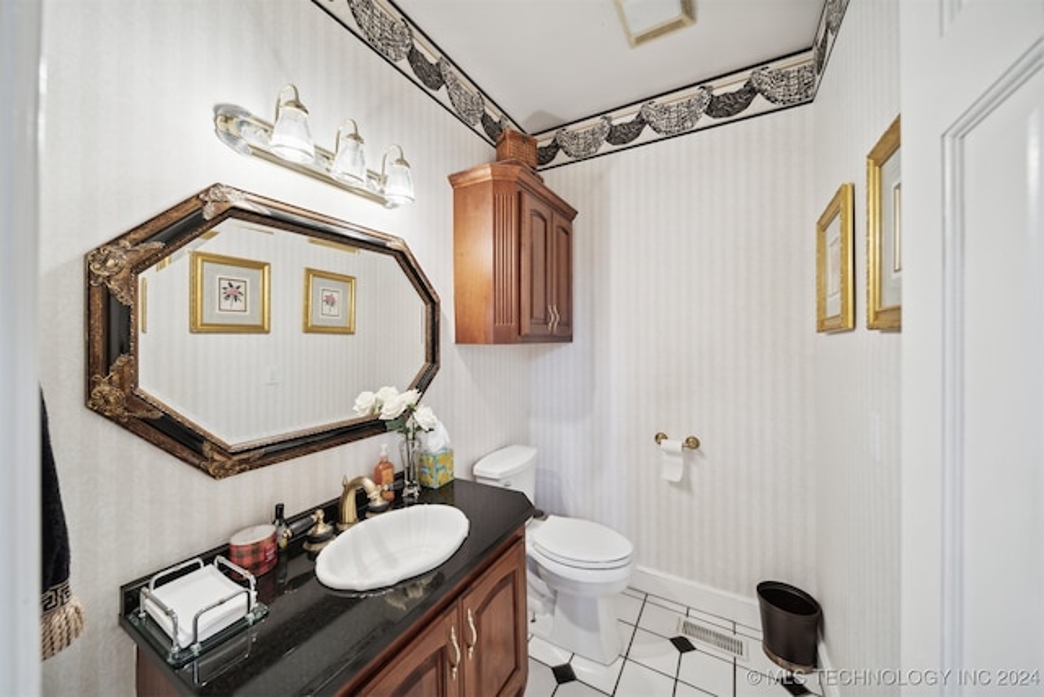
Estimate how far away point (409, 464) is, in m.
1.527
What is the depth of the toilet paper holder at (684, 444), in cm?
205.5
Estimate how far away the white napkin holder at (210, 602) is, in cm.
83.2
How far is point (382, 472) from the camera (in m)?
1.460
